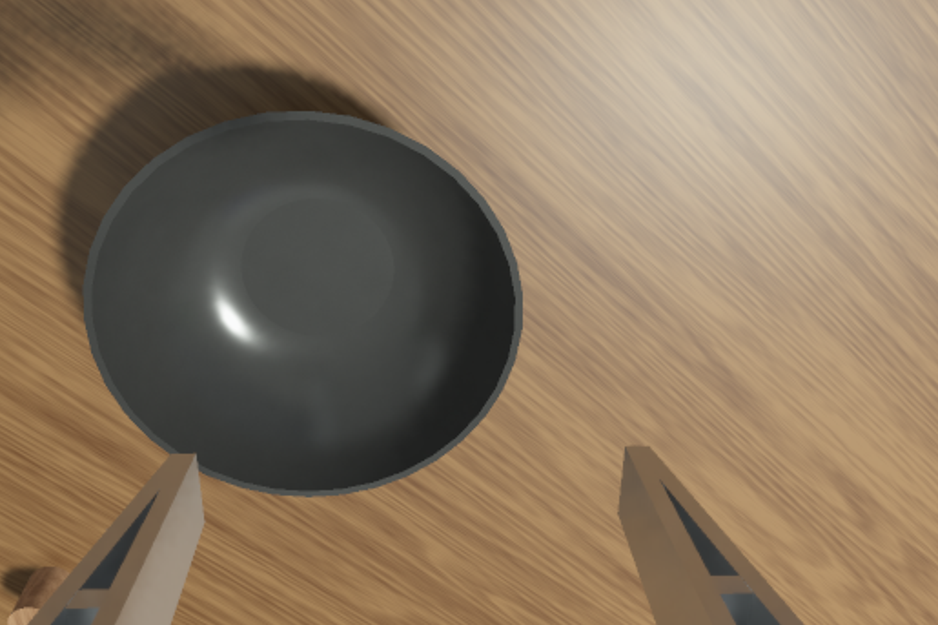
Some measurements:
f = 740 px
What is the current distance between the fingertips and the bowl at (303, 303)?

21cm from the fingertips.

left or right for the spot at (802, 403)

Right, that's it.

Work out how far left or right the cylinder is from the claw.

18cm left.

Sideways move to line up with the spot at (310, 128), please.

Roughly 4cm left for the spot at (310, 128).

